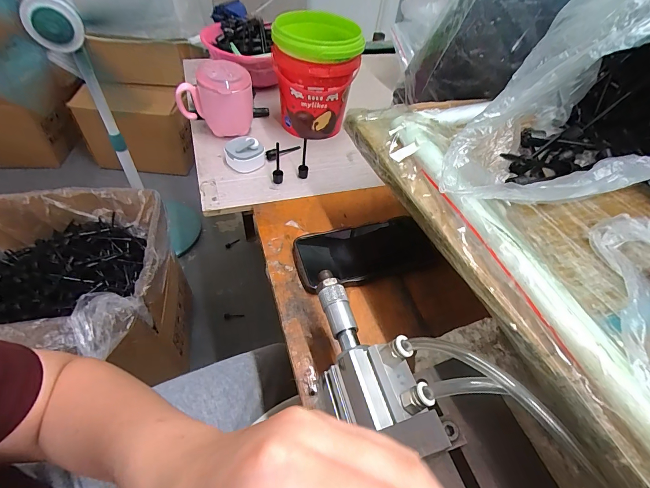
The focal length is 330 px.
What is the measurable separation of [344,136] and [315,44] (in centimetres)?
15.7

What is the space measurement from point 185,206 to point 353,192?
3.620ft

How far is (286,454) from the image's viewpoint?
113 mm

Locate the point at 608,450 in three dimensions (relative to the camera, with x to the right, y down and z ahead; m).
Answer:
(0.137, 0.100, 0.161)

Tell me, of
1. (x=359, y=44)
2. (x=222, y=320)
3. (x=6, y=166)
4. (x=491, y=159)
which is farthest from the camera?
(x=6, y=166)

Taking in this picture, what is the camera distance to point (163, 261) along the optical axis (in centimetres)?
69.4

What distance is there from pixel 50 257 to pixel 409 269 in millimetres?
821

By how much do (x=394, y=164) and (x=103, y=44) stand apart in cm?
90.2

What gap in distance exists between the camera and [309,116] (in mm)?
533

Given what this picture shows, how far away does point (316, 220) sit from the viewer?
0.434 metres

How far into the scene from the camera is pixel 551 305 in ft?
0.636

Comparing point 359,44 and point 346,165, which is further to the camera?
point 346,165

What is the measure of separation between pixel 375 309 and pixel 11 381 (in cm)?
30.0

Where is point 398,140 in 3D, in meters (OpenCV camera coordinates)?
(0.069, -0.098, 0.312)

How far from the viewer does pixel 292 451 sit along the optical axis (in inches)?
4.52

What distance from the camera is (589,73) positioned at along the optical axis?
309mm

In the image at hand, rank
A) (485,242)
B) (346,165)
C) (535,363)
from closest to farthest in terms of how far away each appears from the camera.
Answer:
(535,363), (485,242), (346,165)

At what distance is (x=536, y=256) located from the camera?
218 mm

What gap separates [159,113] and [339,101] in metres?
1.126

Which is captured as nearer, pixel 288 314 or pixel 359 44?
pixel 288 314

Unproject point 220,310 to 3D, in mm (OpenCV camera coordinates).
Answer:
(-349, 223, 1108)

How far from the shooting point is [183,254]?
4.249 ft

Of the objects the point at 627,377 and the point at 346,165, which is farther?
the point at 346,165
